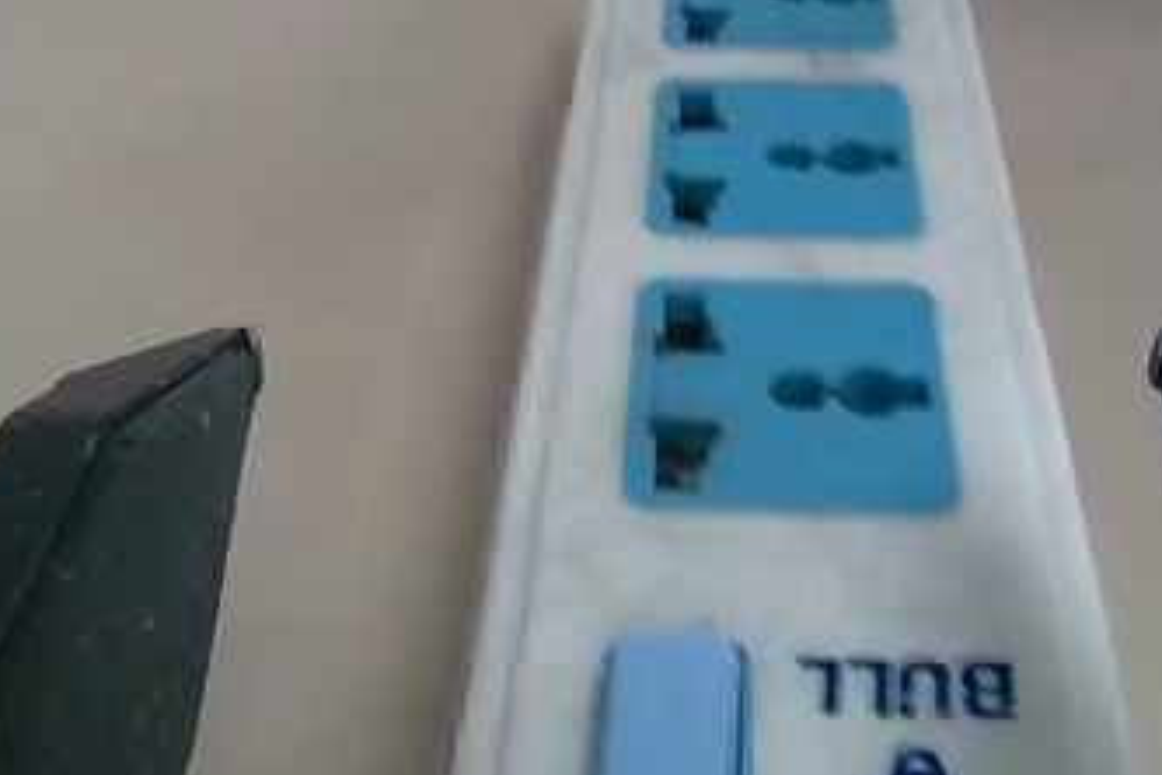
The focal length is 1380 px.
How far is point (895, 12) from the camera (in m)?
0.19
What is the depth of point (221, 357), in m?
0.10
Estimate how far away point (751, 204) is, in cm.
16.2
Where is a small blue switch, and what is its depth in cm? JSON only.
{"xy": [668, 762], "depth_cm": 10.3}
